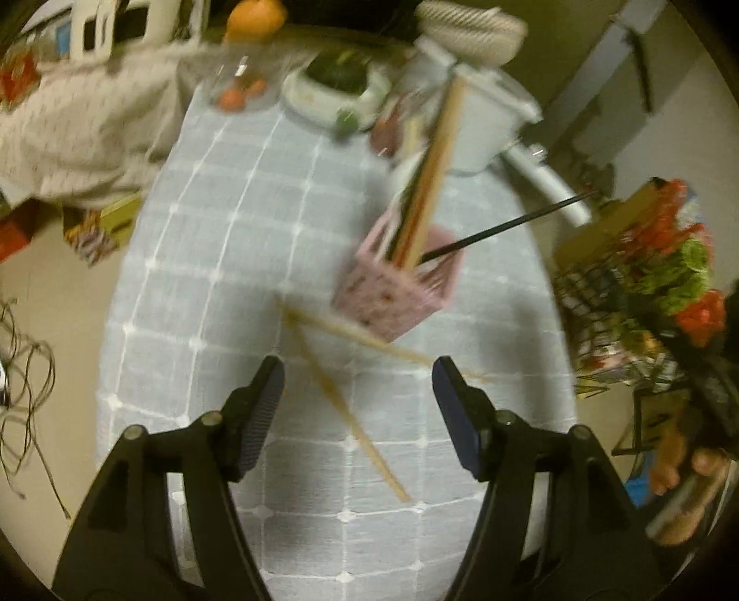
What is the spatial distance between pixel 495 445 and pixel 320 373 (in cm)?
19.0

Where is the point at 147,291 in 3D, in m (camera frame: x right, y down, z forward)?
(-0.198, 0.000, 0.215)

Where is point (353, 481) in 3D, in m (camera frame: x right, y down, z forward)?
(-0.003, 0.163, 0.204)

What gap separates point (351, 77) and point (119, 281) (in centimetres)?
39.6

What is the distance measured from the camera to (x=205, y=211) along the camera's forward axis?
26.6 cm

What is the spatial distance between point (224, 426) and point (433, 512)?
0.247 m

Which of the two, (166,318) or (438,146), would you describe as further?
(166,318)

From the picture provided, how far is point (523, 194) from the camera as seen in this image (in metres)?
0.543

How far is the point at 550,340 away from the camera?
349 millimetres

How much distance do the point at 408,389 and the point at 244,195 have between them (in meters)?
0.270

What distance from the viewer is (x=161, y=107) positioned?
0.331 metres

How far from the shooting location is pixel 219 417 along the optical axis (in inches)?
2.80

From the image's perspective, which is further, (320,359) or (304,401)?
(320,359)

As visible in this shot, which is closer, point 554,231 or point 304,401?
point 304,401

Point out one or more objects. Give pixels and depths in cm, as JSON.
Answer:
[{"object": "grey checked counter", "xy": [222, 259], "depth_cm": 25.4}, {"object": "loose chopsticks", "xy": [351, 416], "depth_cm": 23.1}]

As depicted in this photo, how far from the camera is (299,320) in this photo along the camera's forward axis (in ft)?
0.836

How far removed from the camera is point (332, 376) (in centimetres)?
24.2

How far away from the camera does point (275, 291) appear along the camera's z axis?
0.260m
